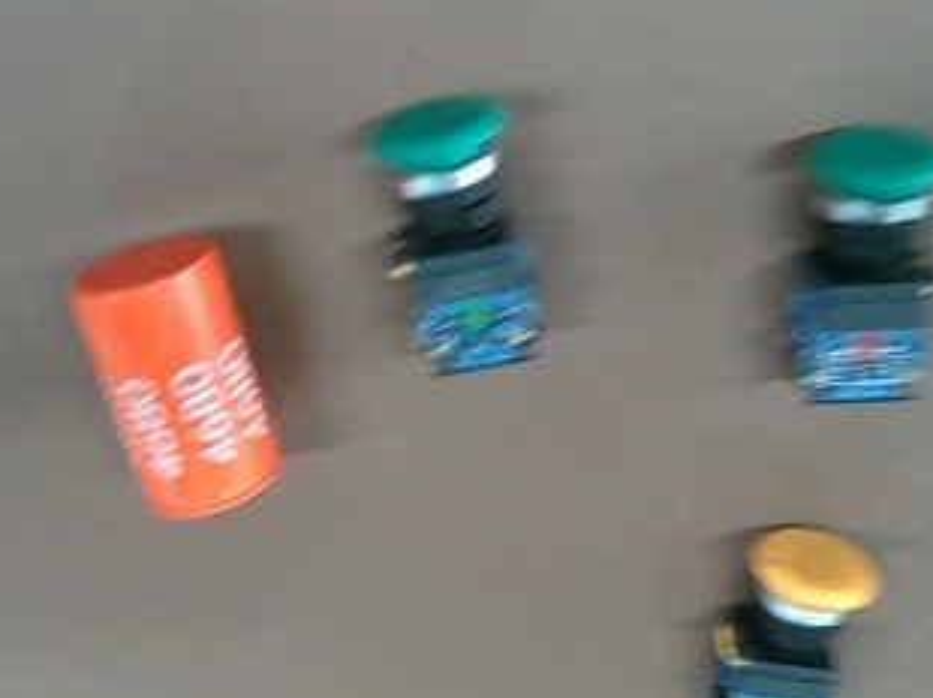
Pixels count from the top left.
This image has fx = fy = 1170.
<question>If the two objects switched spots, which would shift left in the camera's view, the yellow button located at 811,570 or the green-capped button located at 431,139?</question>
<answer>The yellow button</answer>
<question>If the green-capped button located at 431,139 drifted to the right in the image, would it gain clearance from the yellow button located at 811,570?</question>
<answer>No</answer>
